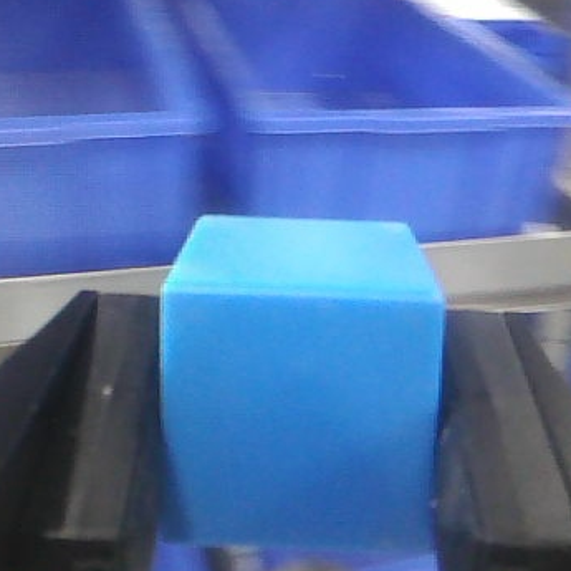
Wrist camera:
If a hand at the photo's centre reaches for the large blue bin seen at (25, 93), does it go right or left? left
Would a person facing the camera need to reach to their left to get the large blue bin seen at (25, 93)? no
